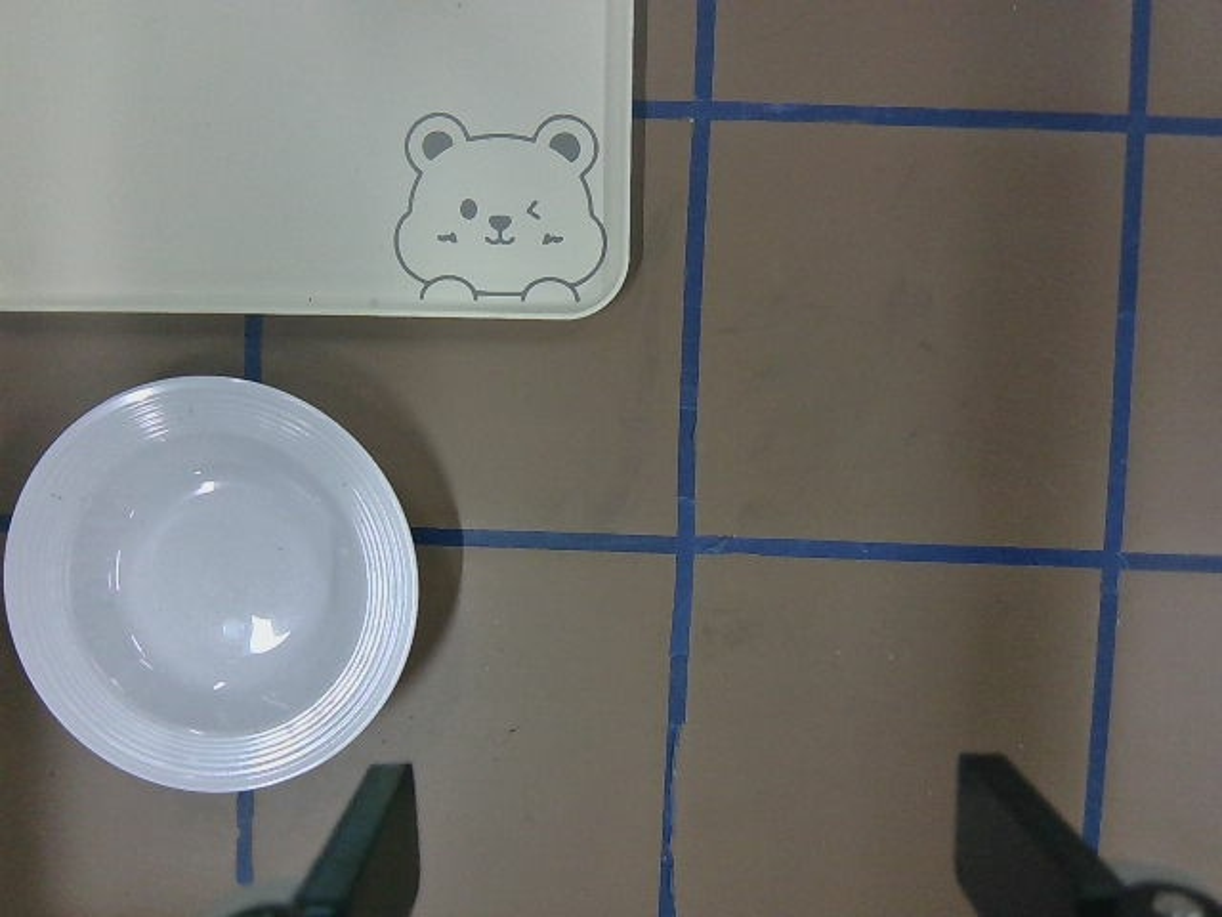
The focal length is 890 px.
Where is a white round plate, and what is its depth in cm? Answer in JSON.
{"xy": [58, 575], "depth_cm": 47.8}
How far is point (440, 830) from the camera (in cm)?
51.2
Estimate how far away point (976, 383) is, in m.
0.492
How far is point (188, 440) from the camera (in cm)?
47.4
